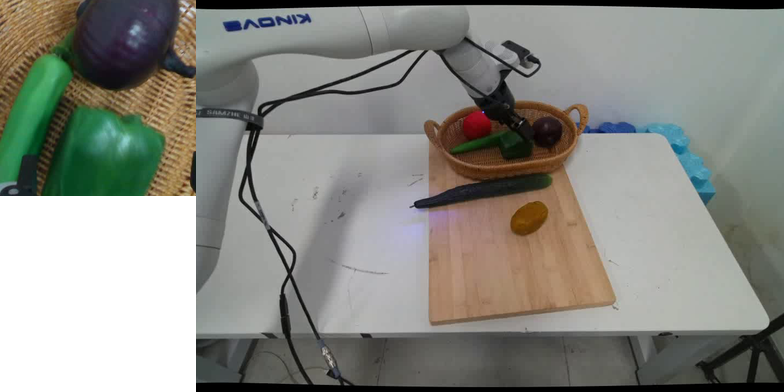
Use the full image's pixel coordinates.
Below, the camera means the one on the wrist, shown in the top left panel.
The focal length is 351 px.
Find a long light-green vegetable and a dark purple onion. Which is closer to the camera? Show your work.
Long light-green vegetable: at (29, 118), depth ≈ 25.3 cm
Dark purple onion: at (125, 34), depth ≈ 21.8 cm
Comparison: 21.8 < 25.3
Closer: dark purple onion
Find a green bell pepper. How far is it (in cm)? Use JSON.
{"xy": [108, 159], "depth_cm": 20.6}
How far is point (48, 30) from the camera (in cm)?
29.6
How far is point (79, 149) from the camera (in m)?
0.21
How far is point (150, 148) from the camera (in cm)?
20.8
